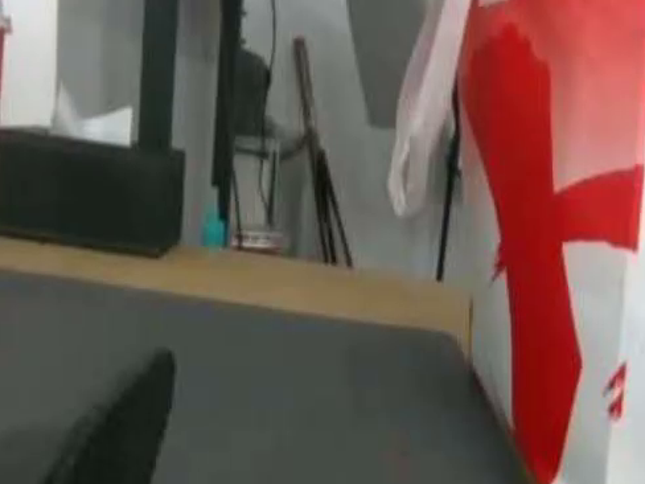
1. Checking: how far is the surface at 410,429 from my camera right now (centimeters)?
44.1
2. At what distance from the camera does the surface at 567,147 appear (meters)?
0.325
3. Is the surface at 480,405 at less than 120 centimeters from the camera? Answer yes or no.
Yes.
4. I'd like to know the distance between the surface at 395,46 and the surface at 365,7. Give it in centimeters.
16.5
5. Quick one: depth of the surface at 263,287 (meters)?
0.733
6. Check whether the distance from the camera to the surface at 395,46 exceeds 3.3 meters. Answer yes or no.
No.
